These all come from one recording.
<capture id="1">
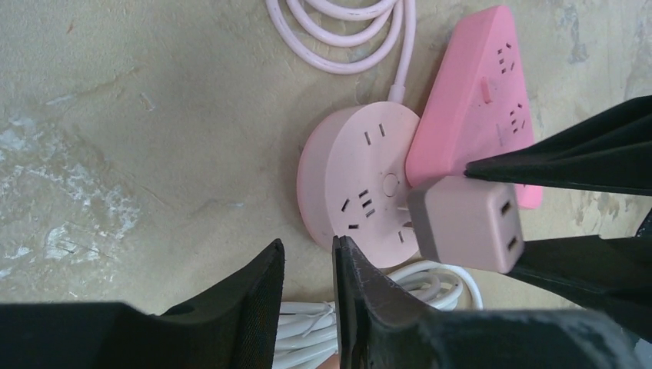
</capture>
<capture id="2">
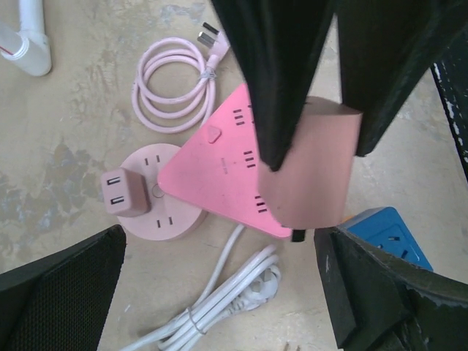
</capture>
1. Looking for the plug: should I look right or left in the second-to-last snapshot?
right
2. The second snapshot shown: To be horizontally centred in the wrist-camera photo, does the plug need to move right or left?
right
